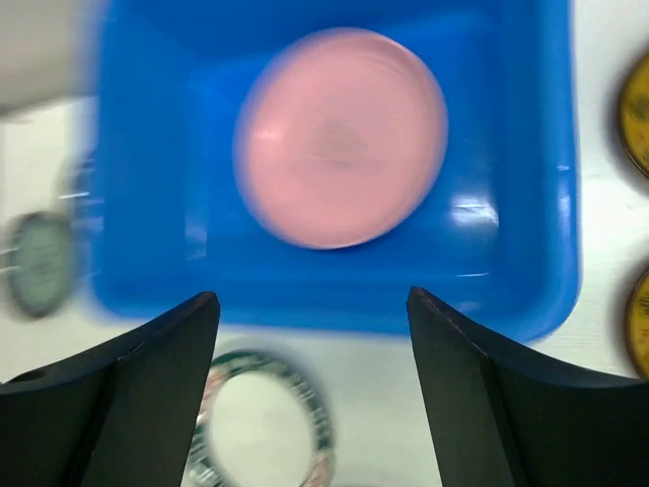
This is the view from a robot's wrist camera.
fingertip advance needed to reach the yellow plate at (634, 96)	211 mm.
the bright blue plastic bin at (490, 242) distance (gripper tips)	252 mm.
the pink plate at (341, 131) approach depth from the fingertips	262 mm.
the pink plate at (341, 131) left/right from fingers	Right by 21 mm.
the yellow plate at (634, 96) horizontal side vs hand	Right.
